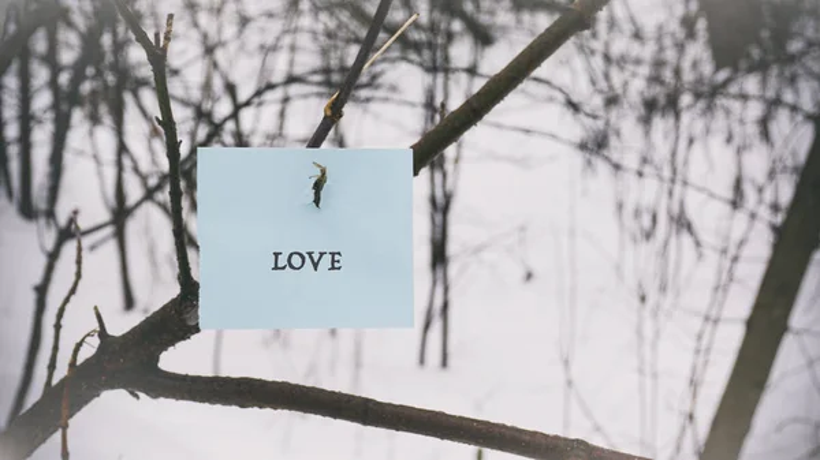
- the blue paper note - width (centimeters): 10
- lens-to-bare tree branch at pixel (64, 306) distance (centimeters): 51
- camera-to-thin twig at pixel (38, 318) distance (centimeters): 54
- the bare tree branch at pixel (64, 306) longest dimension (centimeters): 9
